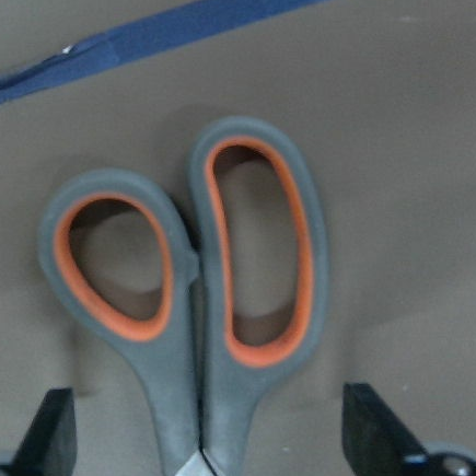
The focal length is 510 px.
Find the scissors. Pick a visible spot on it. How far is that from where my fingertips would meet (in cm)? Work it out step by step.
Where the fingertips would meet: at (207, 404), depth ≈ 16.0 cm
Scissors: at (201, 417), depth ≈ 14.8 cm
Ahead = object depth − fingertip depth = 14.8 − 16.0 = -1.2 cm
Right of the fingertips ≈ -0.2 cm
Down from the fingertips ≈ -0.1 cm
Straight-line distance = √(ahead² + right² + down²) = √((-1.2)² + (-0.2)² + (-0.1)²) = 1.2 cm
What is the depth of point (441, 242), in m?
0.147
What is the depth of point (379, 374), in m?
0.153
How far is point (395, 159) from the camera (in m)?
0.143
